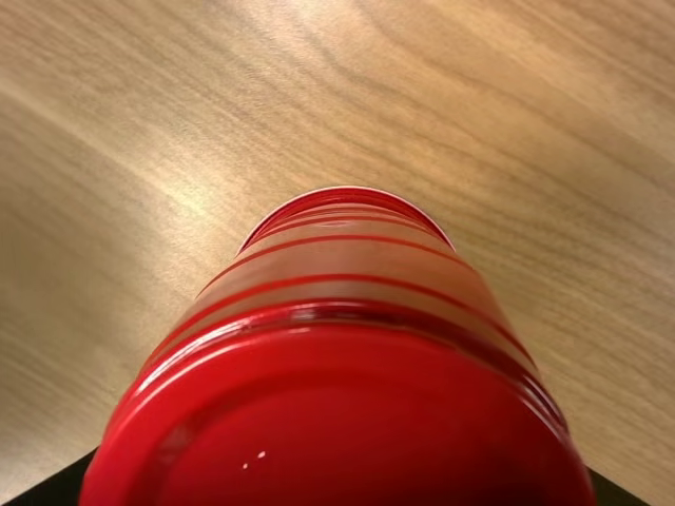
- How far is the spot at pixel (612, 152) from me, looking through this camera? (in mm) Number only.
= 146
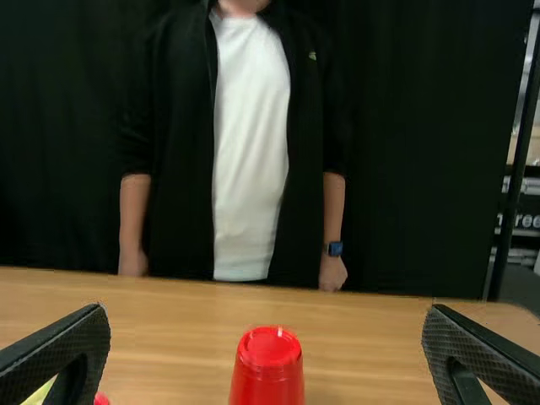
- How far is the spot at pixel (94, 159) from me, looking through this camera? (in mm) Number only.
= 813
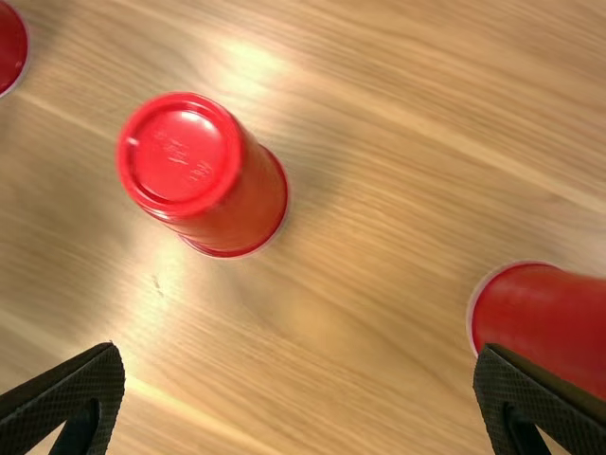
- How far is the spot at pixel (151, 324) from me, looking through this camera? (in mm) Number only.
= 280
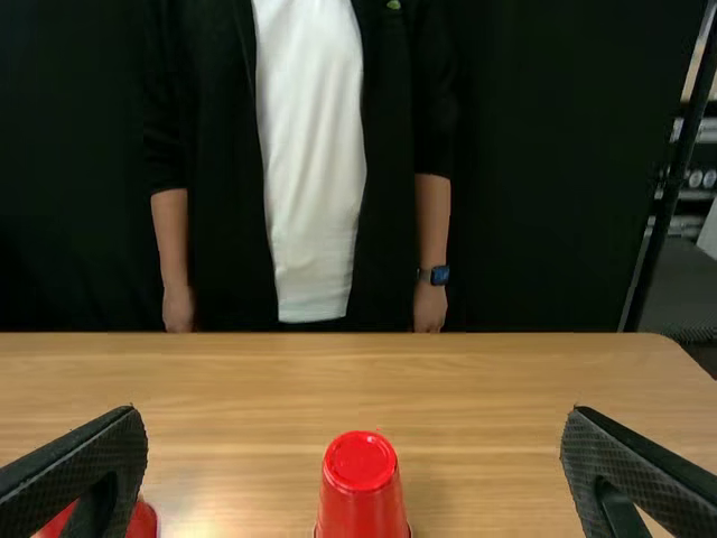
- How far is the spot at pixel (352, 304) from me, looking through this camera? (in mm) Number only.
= 765
